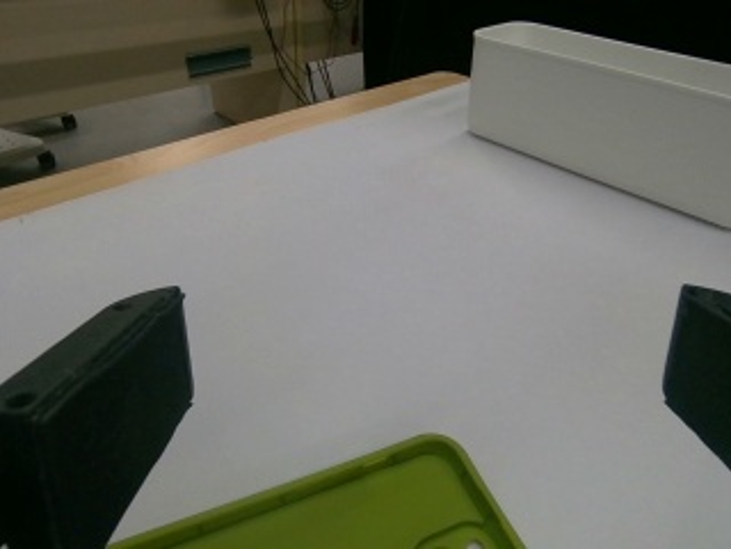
Camera distance of the point at 149,51?
a. 262.0 centimeters
b. 135.5 centimeters
=> b
What's the depth to the point at 348,24?
a. 367.6 centimeters
b. 793.0 centimeters
c. 170.4 centimeters
d. 79.0 centimeters
=> c
Who's farther from the camera here, the point at 58,40 or the point at 231,181?
a. the point at 231,181
b. the point at 58,40
=> b
How far does the point at 611,200 lie from the point of view of this shot?
a. 40.5 centimeters
b. 25.2 centimeters
c. 65.0 centimeters
=> a
Say the depth of the point at 604,136.
a. 23.9 centimeters
b. 40.0 centimeters
c. 14.3 centimeters
=> b
Depth of the point at 293,163 from the viewer?
a. 91.7 centimeters
b. 193.1 centimeters
c. 43.6 centimeters
d. 406.5 centimeters
=> c
